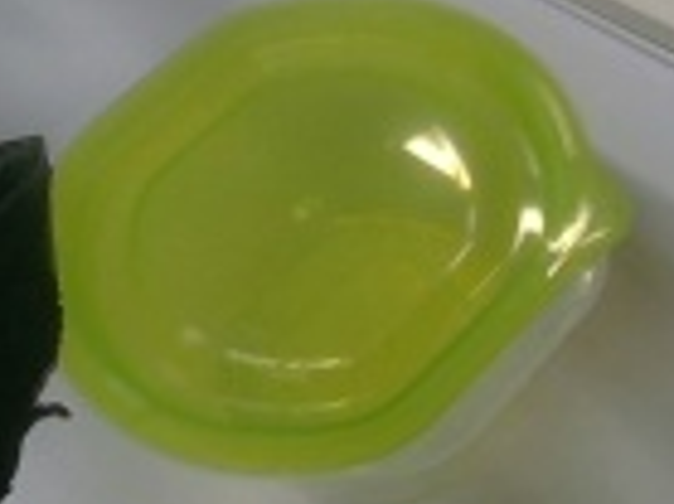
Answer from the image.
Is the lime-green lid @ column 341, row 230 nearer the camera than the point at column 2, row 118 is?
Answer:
yes
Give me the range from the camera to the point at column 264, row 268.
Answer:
Close to 20.1 centimeters.
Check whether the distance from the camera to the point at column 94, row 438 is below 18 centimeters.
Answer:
no
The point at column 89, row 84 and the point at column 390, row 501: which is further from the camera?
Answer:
The point at column 89, row 84 sits farther back.
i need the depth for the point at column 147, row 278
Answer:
It's roughly 20.5 centimeters from the lens.
